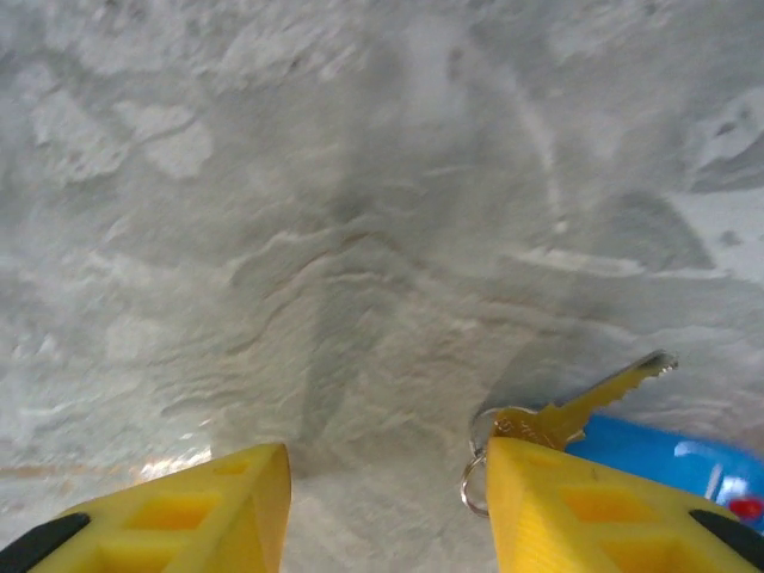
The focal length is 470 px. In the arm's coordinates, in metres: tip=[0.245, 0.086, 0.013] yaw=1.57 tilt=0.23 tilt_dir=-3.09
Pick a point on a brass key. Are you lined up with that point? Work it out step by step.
Brass key: pixel (585, 406)
Going straight down, the gripper lands at: (388, 455)
Gap right in the image ~ 0.040 m
Gap up in the image ~ 0.010 m
Image right, in the arm's axes = (cos(yaw), sin(yaw)) = (cos(1.57), sin(1.57)) = (0.001, 1.000)
Image up, in the arm's axes = (-sin(yaw), cos(yaw)) = (-1.000, 0.001)
Move = gap right * image right + gap up * image up = 0.040 * (0.001, 1.000) + 0.010 * (-1.000, 0.001) = (-0.010, 0.040) m
New position = tip + move = (0.245, 0.086) + (-0.010, 0.040) = (0.235, 0.126) m
Length of the move = sqrt((-0.010)**2 + 0.040**2) = 0.041 m
Lined up (within 0.02 m)? 0.041 >= 0.02, so no
